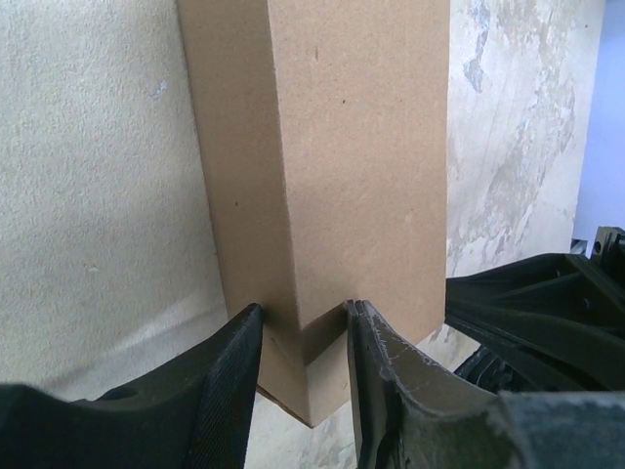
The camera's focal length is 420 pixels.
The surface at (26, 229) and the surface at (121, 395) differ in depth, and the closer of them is the surface at (121, 395).
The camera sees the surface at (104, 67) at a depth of 0.128 m.
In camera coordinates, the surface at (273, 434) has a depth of 0.211 m.
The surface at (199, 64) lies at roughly 0.137 m from the camera.
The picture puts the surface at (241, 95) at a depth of 0.123 m.
